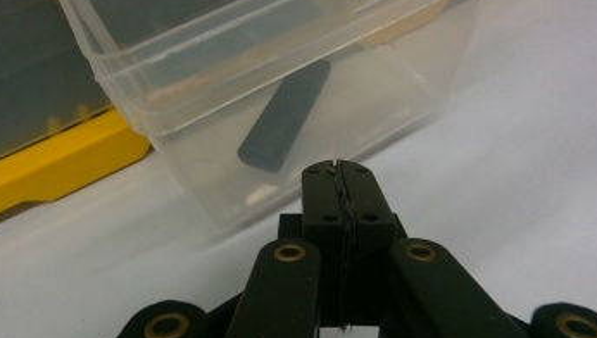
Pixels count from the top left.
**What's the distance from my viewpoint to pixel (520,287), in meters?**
0.137 m.

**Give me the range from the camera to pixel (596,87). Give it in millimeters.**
187 mm.

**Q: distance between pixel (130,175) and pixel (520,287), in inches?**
7.1 in.

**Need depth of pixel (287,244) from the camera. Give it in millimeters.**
75 mm.

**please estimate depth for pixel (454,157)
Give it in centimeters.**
17.3 cm.

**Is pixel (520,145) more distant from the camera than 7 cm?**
Yes.

